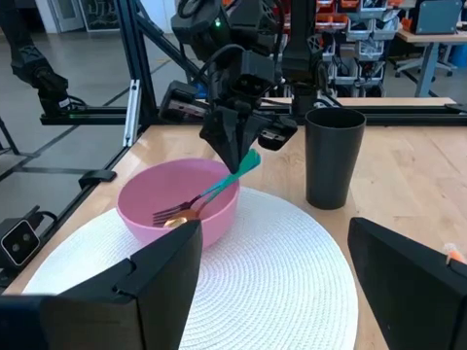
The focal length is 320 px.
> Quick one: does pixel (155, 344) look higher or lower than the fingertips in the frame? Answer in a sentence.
Pixel (155, 344) is lower in the frame.
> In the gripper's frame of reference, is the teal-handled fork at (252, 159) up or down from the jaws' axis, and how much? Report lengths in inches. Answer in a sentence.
The up/down offset of the teal-handled fork at (252, 159) from the tool axis, in the end effector's frame, is 2.4 in down.
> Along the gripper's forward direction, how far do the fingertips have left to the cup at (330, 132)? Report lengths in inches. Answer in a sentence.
Counting only the direction the gripper points, the cup at (330, 132) is ahead of the jaw tips by 11.2 in.
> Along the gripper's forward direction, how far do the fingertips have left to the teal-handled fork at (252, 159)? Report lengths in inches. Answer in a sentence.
Counting only the direction the gripper points, the teal-handled fork at (252, 159) is ahead of the jaw tips by 10.8 in.
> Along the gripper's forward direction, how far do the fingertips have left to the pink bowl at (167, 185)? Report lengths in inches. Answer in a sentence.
Counting only the direction the gripper points, the pink bowl at (167, 185) is ahead of the jaw tips by 12.0 in.
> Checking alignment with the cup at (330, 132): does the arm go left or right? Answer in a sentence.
The cup at (330, 132) lies to the gripper's right.
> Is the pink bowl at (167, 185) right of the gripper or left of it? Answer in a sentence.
Relative to the gripper, the pink bowl at (167, 185) is on the left.
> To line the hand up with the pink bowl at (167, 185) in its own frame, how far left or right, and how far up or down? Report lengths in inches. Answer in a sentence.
In the gripper's own frame, pointing the fingers straight at the pink bowl at (167, 185) calls for a shift of 4.5 in left and 4.2 in down.
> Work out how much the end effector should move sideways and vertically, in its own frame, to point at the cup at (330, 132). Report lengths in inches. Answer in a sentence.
In the end effector's frame, pointing the fingers straight at the cup at (330, 132) calls for a shift of 3.8 in right and 1.2 in down.
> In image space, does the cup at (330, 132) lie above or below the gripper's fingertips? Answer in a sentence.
The cup at (330, 132) appears above the gripper's fingertips in the picture.
